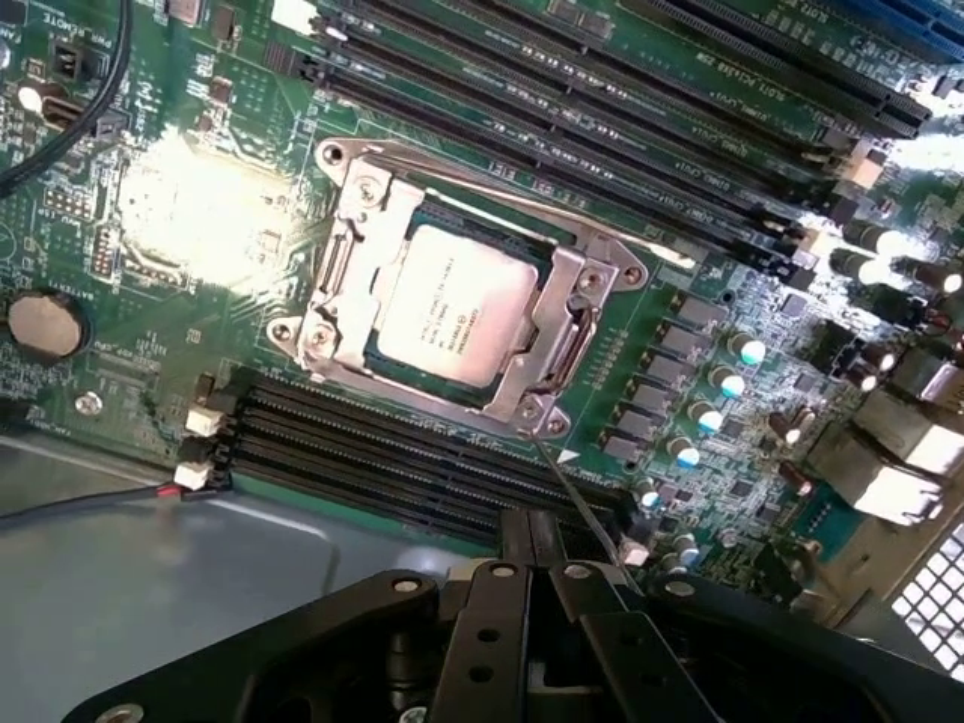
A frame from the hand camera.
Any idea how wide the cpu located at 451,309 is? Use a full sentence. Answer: Measured across, the cpu located at 451,309 comes to 1.5 in.
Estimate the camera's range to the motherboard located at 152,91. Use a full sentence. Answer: Seen from the camera, the motherboard located at 152,91 lies at a depth of 6.1 in.
